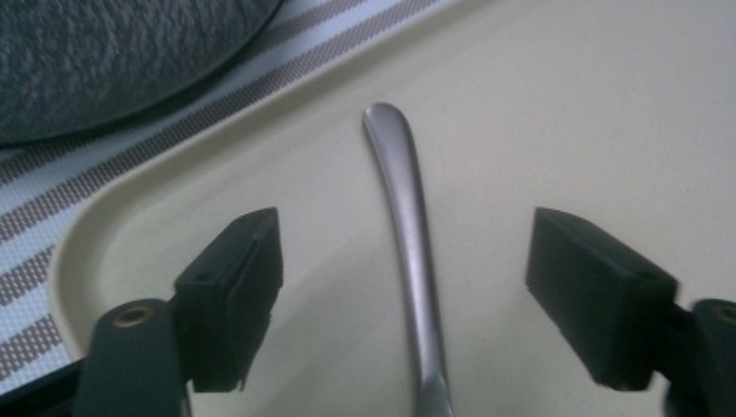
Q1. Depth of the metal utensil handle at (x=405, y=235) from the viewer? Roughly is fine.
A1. 14 cm

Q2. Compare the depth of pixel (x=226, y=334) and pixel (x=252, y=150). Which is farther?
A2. pixel (x=252, y=150)

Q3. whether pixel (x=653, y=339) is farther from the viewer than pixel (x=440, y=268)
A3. no

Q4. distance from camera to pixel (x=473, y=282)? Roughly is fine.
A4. 14 cm

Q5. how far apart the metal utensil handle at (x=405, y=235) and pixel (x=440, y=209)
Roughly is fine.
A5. 2 cm

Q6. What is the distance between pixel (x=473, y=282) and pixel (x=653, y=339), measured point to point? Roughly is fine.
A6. 7 cm

